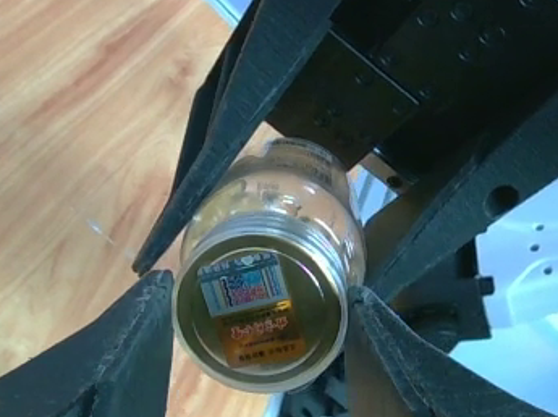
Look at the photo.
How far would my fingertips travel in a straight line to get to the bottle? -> 19 mm.
